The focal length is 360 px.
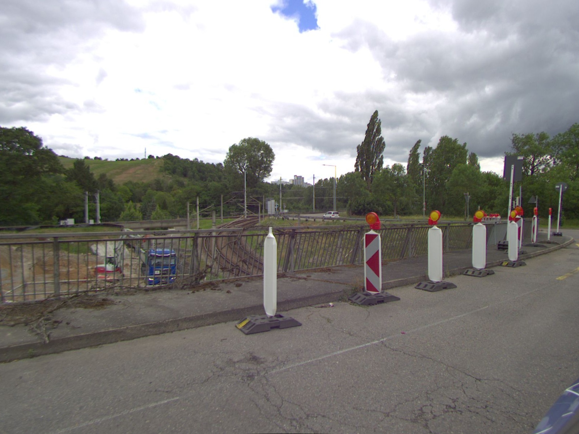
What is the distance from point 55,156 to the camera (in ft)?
236

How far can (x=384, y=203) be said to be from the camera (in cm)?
7860

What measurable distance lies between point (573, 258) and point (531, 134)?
209 feet

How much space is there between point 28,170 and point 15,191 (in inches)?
243

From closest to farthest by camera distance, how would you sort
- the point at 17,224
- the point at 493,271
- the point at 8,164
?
1. the point at 493,271
2. the point at 8,164
3. the point at 17,224

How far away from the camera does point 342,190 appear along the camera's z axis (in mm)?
73442

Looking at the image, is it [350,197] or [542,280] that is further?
[350,197]

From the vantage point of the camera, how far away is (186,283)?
1467 inches

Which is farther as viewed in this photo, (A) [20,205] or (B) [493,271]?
(A) [20,205]

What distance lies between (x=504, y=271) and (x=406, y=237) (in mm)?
2503

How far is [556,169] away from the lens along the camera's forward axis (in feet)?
164

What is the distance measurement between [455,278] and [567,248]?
10.1m

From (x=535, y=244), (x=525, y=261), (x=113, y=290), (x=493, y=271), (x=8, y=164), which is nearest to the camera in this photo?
(x=493, y=271)

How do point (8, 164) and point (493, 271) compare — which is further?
point (8, 164)

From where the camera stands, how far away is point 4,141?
6895cm

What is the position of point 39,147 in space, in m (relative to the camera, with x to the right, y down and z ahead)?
(-49.18, -13.17, 70.46)

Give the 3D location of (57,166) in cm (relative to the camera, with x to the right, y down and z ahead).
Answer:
(-5107, -1064, 7914)

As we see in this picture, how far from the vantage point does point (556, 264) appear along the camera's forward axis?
10161 mm

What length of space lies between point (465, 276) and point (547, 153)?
68.3 meters

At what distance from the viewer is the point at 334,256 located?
890cm

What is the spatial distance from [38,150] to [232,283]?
61.4 m

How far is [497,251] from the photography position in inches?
483

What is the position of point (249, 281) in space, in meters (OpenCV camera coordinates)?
(-3.57, 5.64, 32.41)
